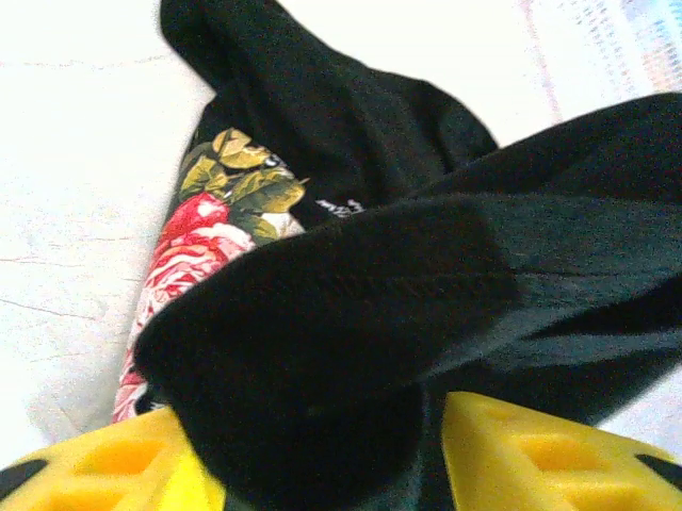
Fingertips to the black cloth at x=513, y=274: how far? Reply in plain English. The distance separating the black cloth at x=513, y=274 from the fingertips is 2.0 in.
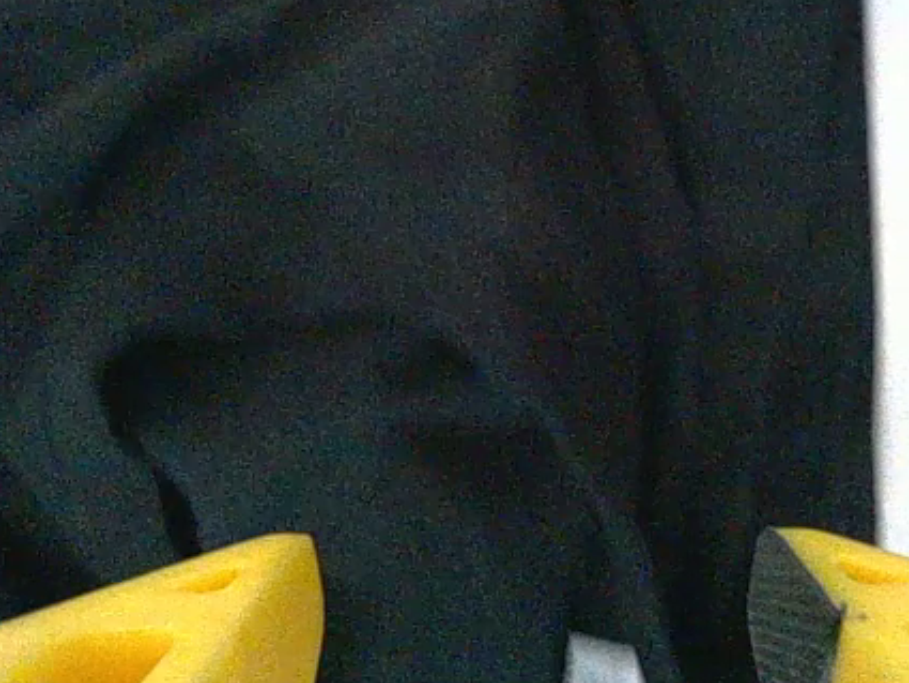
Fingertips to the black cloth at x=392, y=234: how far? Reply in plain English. The distance separating the black cloth at x=392, y=234 from the fingertips is 3.3 in.
